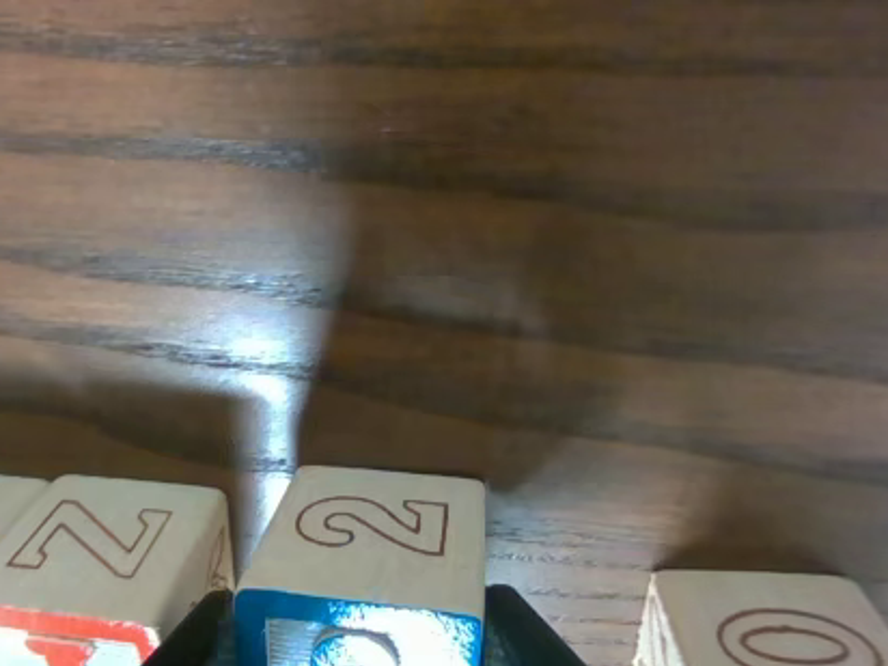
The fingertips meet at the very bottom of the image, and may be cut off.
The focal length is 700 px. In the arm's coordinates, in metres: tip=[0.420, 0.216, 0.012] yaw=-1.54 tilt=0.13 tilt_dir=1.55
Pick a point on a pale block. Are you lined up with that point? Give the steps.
Pale block: at (108, 559)
Where the gripper would land: (347, 641)
Offset right in the image ≈ -0.034 m
Offset up in the image ≈ 0.008 m
Image right, in the arm's axes = (cos(yaw), sin(yaw)) = (cos(-1.54), sin(-1.54)) = (0.031, -1.000)
Image up, in the arm's axes = (-sin(yaw), cos(yaw)) = (1.000, 0.031)
Move = offset right × image right + offset up × image up = -0.034 × (0.031, -1.000) + 0.008 × (1.000, 0.031) = (0.007, 0.034) m
New position = tip + move = (0.420, 0.216) + (0.007, 0.034) = (0.427, 0.250) m
Length of the move = √(0.007² + 0.034²) = 0.035 m
Lined up (within 0.02 m)? 0.035 ≥ 0.02, so no
